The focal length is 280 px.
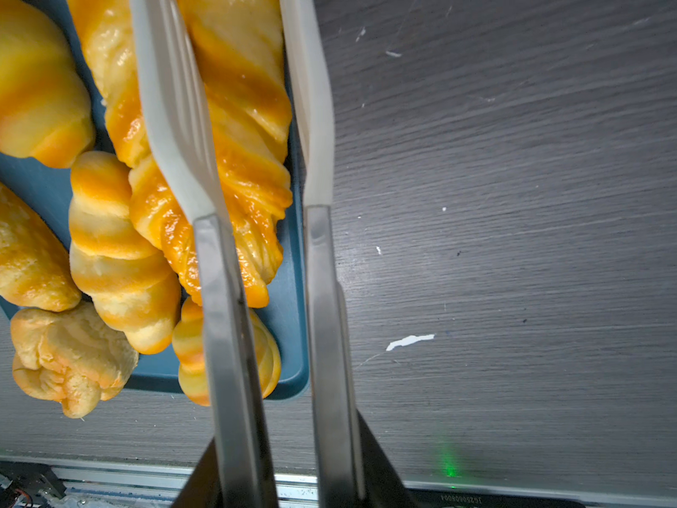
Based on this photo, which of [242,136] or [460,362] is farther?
[460,362]

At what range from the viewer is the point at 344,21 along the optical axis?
139mm

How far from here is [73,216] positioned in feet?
0.469

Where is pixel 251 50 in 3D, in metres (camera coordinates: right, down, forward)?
(-0.036, -0.078, 0.113)

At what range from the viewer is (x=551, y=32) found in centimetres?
14.3

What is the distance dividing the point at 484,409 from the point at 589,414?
68mm

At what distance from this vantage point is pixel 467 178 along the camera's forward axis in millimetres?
169

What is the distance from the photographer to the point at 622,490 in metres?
0.268

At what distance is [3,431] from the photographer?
0.305m

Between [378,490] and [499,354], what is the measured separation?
186 millimetres

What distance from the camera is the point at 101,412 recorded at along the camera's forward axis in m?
0.274

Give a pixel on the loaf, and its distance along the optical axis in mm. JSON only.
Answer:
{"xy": [250, 132], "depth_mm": 123}

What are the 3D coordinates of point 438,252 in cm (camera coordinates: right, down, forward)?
(5.9, 0.0, 18.7)

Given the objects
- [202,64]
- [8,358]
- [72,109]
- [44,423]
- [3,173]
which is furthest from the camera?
[44,423]

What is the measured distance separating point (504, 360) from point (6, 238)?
1.125 ft

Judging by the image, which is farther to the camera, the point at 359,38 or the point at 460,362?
the point at 460,362

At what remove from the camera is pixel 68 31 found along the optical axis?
132 mm

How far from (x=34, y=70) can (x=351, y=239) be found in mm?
182
